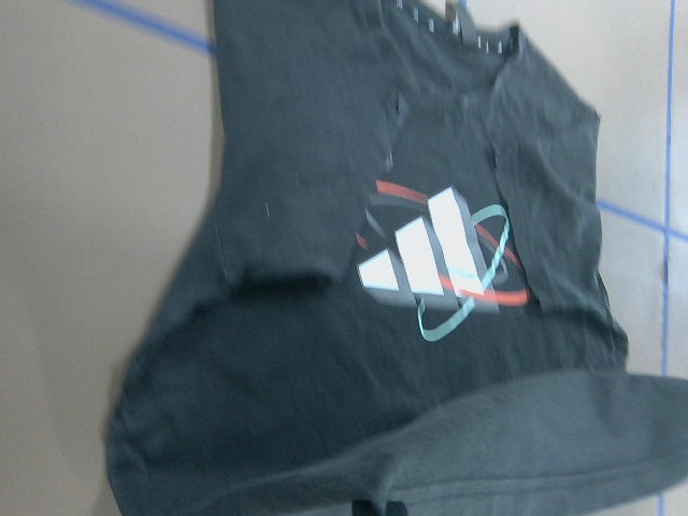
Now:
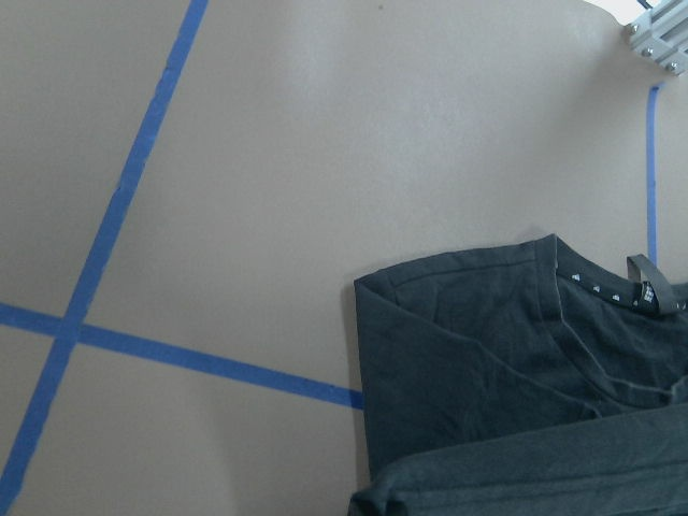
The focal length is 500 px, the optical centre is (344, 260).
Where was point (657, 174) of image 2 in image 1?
out of view
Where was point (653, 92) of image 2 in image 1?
out of view
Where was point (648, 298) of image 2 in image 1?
[456, 31]
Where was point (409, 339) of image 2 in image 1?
[256, 14]
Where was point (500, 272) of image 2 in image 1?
out of view
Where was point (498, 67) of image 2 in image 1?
out of view
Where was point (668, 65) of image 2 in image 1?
out of view
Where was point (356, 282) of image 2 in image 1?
out of view
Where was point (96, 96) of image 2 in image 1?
out of view
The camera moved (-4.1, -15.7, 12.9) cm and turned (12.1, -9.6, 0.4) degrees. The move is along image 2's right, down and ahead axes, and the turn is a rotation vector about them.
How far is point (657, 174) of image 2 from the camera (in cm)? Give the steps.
Match in image 1: out of view, so can't triangulate
Depth ≈ 44.9 cm
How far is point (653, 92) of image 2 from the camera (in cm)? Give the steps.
Match in image 1: out of view, so can't triangulate
Depth ≈ 47.6 cm
